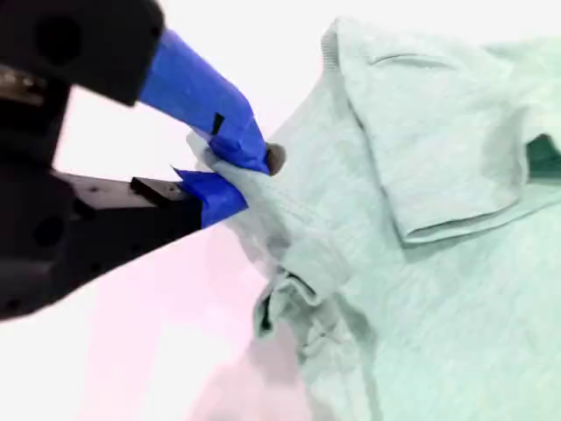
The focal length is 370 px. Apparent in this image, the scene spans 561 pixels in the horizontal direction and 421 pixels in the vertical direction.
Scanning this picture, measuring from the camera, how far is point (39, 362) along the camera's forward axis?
261mm

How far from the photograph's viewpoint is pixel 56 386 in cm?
24.6

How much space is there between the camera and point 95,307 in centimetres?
25.2

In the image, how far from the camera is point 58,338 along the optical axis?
0.851 feet
